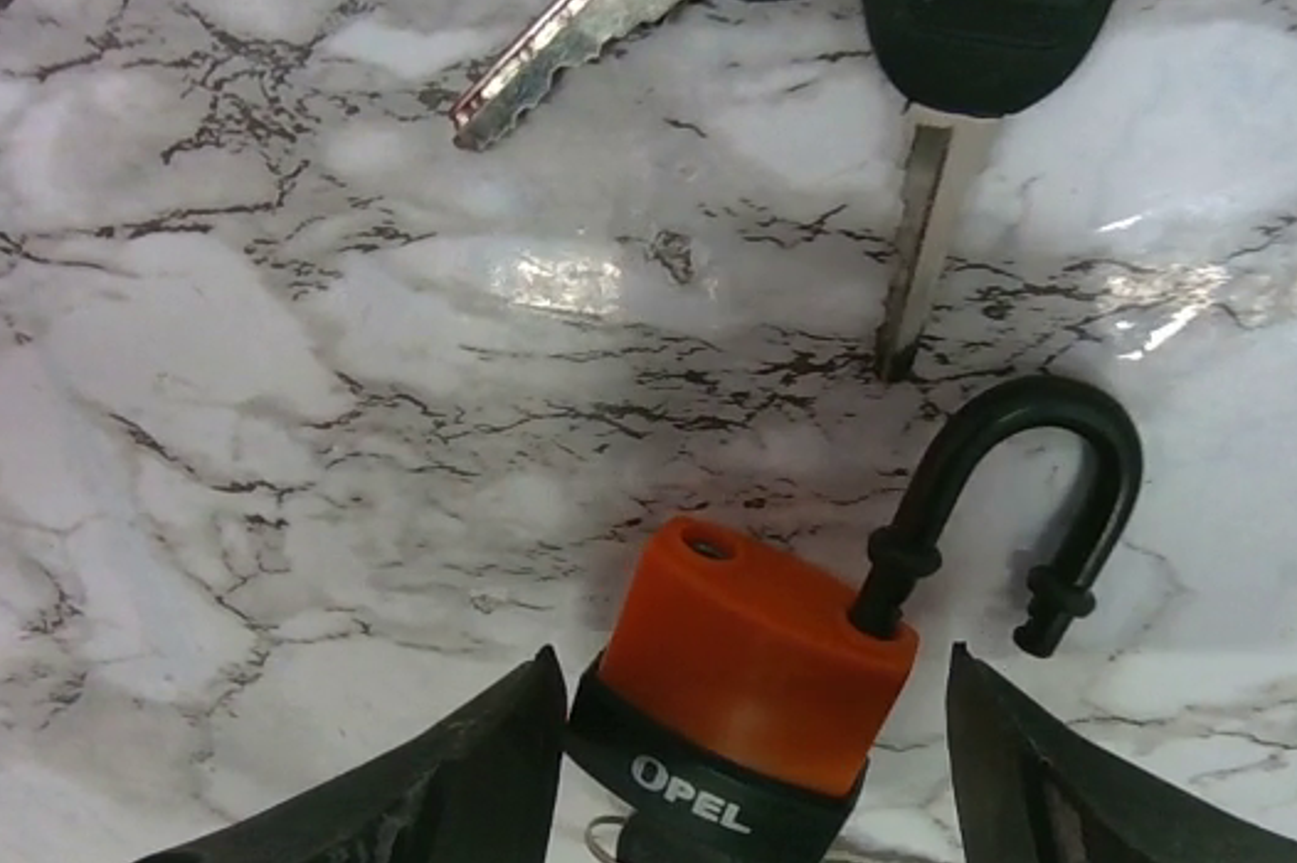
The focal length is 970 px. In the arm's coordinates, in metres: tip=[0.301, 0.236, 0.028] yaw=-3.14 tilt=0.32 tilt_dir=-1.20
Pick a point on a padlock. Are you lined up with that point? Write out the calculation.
Padlock: at (733, 701)
Where the gripper would land: (753, 685)
Gap right in the picture ≈ -0.001 m
Gap up in the picture ≈ 0.005 m
Picture right, in the arm's axes = (cos(yaw), sin(yaw)) = (cos(-3.14), sin(-3.14)) = (-1.000, -0.002)
Picture up, in the arm's axes = (-sin(yaw), cos(yaw)) = (0.002, -1.000)
Move = gap right × picture right + gap up × picture up = -0.001 × (-1.000, -0.002) + 0.005 × (0.002, -1.000) = (0.001, -0.005) m
New position = tip + move = (0.301, 0.236) + (0.001, -0.005) = (0.302, 0.231) m
Length of the move = √(0.001² + (-0.005)²) = 0.005 m
Lined up (within 0.02 m)? 0.005 < 0.02, so yes
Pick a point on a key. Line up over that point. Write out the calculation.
Key: at (975, 40)
Where the gripper would land: (753, 685)
Gap right in the picture ≈ 0.026 m
Gap up in the picture ≈ 0.088 m
Picture right, in the arm's axes = (cos(yaw), sin(yaw)) = (cos(-3.14), sin(-3.14)) = (-1.000, -0.002)
Picture up, in the arm's axes = (-sin(yaw), cos(yaw)) = (0.002, -1.000)
Move = gap right × picture right + gap up × picture up = 0.026 × (-1.000, -0.002) + 0.088 × (0.002, -1.000) = (-0.026, -0.088) m
New position = tip + move = (0.301, 0.236) + (-0.026, -0.088) = (0.275, 0.148) m
Length of the move = √((-0.026)² + (-0.088)²) = 0.092 m
Lined up already (within 0.02 m)? 0.092 ≥ 0.02, so no
